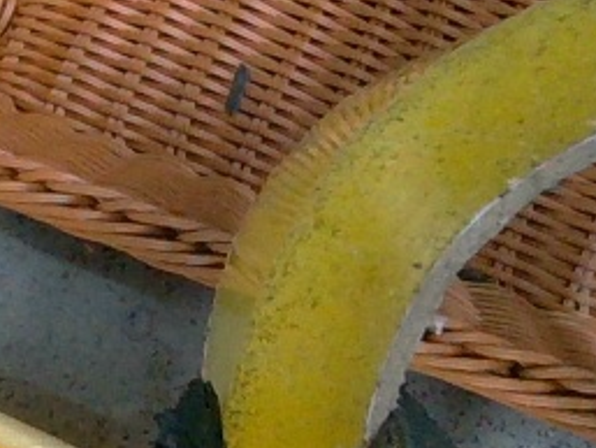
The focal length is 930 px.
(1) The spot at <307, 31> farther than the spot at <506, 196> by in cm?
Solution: My estimate is 21.6 centimetres.
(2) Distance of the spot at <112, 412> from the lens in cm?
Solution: Roughly 29.4 centimetres from the viewpoint.
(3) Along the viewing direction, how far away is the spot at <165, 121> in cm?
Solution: Around 30.6 centimetres.
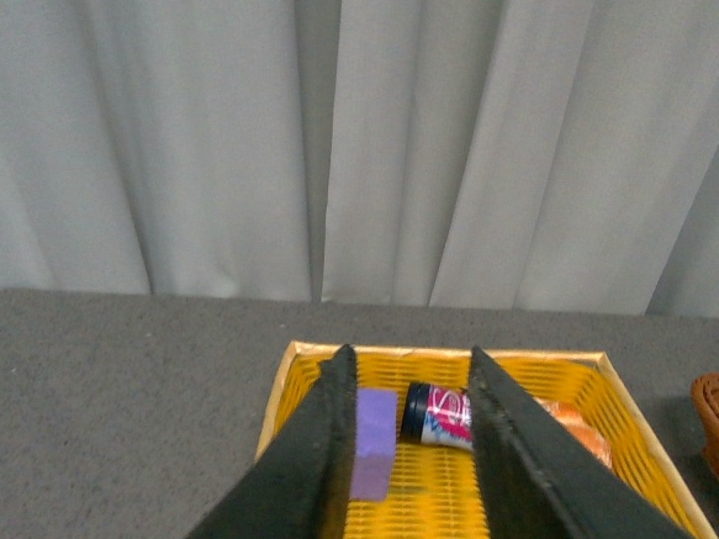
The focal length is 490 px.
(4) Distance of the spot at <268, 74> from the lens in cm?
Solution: Roughly 42.1 centimetres from the viewpoint.
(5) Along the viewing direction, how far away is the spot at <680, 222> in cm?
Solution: Around 52.6 centimetres.
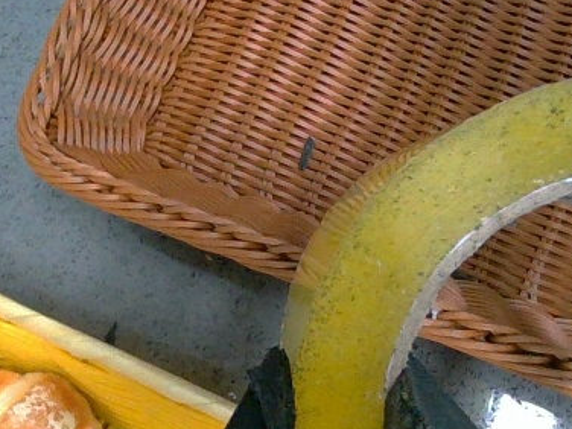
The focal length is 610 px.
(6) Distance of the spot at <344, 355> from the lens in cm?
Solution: Roughly 9.1 centimetres from the viewpoint.
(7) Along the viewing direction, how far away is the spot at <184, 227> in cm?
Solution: Around 24.6 centimetres.
